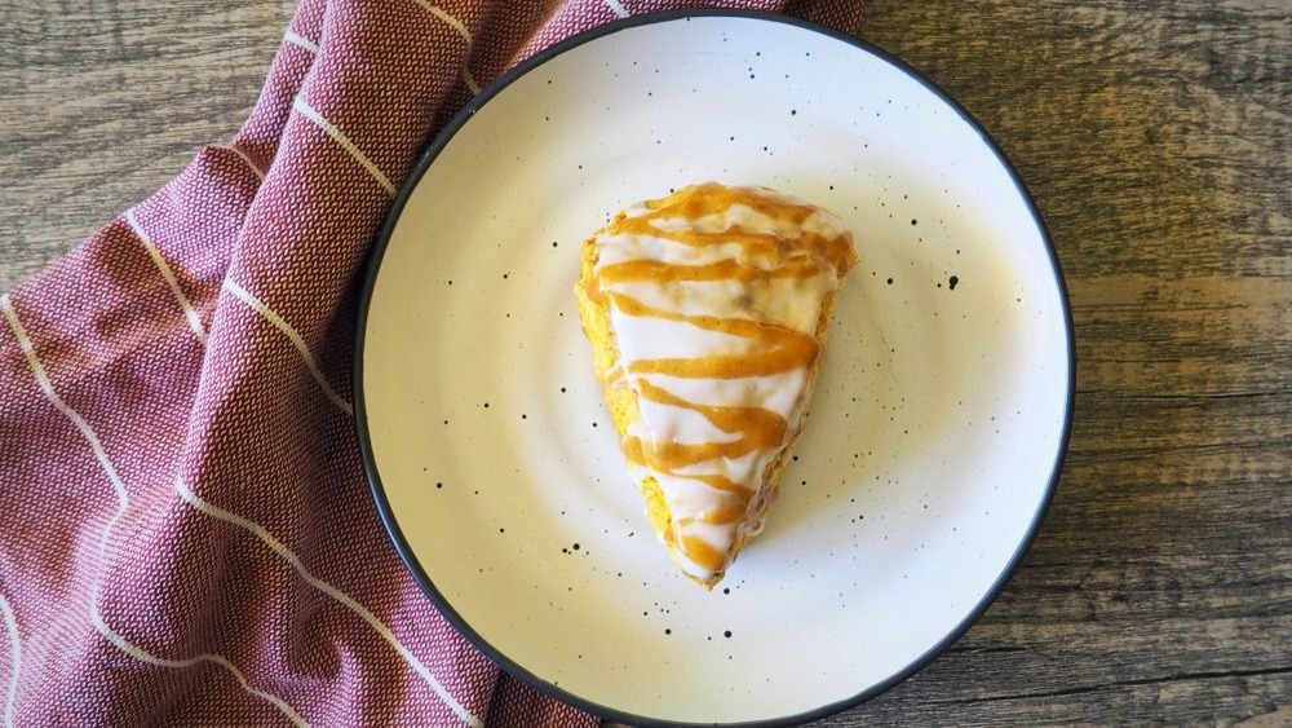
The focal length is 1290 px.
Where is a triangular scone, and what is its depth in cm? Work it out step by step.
Pixel: (711, 353)
Endpoints: (691, 578), (722, 186)
Size in pixels = sqrt((722 - 691)**2 + (578 - 186)**2) = 393 px
Physical size ~ 11.0 cm
Depth = focal length * physical size / size in pixels = 1290 * 11.0 / 393 = 36.1 cm
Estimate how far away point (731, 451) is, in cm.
35.9
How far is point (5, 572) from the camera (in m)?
0.397
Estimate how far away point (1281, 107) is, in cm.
41.5
